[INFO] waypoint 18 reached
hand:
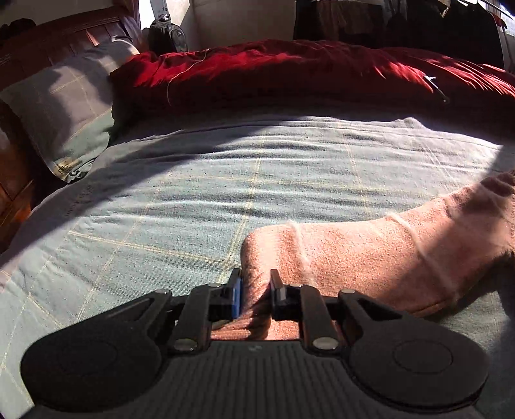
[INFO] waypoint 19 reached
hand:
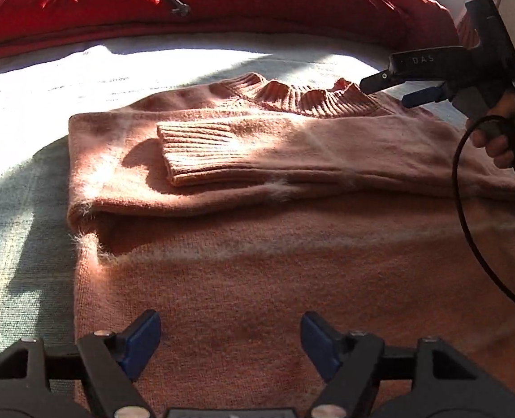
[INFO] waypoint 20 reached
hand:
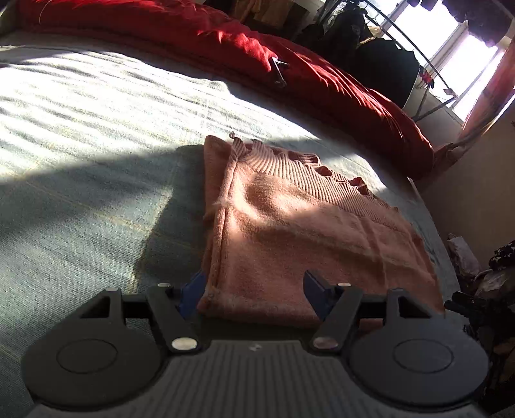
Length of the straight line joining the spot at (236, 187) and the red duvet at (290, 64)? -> Around 576 mm, point to point.
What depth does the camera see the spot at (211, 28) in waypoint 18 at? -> Roughly 1727 mm.
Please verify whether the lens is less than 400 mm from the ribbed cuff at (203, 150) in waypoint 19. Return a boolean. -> True
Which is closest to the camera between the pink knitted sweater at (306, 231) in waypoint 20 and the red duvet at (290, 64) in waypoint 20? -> That's the pink knitted sweater.
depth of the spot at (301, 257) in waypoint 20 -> Around 253 mm.
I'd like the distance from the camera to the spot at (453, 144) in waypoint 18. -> Roughly 370 mm.
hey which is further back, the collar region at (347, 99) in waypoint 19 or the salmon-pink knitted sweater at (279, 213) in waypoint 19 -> The collar region is further.
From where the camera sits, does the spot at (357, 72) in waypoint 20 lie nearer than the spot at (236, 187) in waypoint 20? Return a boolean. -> False
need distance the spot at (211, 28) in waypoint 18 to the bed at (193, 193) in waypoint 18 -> The distance is about 2237 mm.
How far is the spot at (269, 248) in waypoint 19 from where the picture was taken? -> Close to 194 mm.
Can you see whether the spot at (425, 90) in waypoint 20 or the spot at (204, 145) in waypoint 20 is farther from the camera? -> The spot at (425, 90) in waypoint 20.
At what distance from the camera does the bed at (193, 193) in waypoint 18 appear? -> Close to 361 mm.
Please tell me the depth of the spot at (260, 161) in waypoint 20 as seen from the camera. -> That's 318 mm.
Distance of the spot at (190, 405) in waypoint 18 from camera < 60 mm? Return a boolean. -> True
